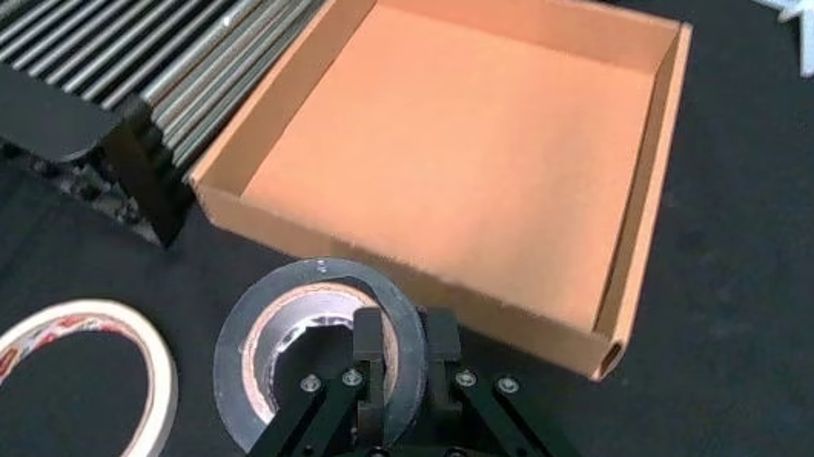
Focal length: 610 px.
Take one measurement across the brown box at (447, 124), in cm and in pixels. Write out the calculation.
True size ≈ 20.2 cm
Opposite edges: (281, 58), (656, 208)
Apparent size = √((656 - 281)² + (208 - 58)²) = 404 px
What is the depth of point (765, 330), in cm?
26.1
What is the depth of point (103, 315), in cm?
27.2
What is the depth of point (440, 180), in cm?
32.1
